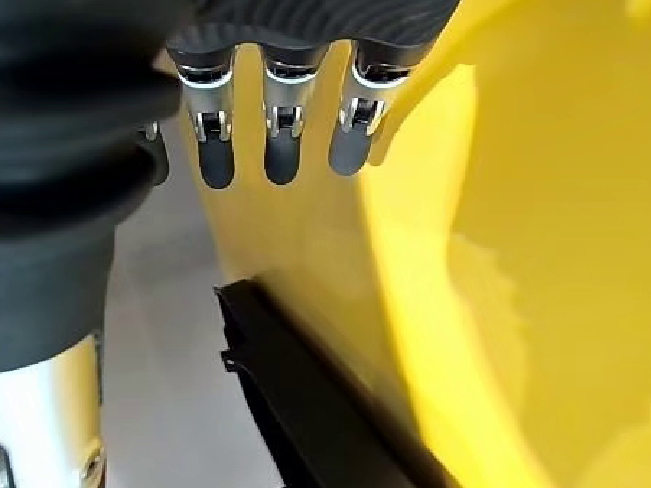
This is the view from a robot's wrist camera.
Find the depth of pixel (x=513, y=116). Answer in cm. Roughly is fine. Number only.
14

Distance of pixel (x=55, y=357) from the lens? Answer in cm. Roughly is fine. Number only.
7

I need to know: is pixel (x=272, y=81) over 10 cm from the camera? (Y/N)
Y

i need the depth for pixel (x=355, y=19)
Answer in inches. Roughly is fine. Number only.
3

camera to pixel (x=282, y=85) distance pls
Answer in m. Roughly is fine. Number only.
0.14

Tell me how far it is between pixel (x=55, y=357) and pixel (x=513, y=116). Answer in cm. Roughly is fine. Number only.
14

